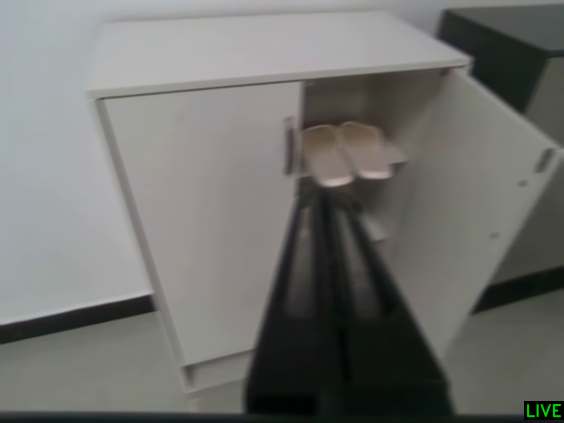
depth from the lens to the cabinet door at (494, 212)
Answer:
55.7 cm
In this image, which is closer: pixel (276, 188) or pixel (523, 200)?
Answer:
Pixel (523, 200)
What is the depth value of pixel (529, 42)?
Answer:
63.6 cm
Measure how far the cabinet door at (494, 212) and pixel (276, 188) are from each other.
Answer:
32.6 cm
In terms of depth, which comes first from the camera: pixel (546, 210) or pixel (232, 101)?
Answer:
Pixel (232, 101)
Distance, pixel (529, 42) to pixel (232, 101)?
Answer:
51.9 cm
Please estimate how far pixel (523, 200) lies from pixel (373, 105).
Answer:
43.5 cm
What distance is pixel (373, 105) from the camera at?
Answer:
85.8 cm
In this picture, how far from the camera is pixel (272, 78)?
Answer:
48.8 cm
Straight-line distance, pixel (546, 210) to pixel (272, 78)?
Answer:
79.0 cm
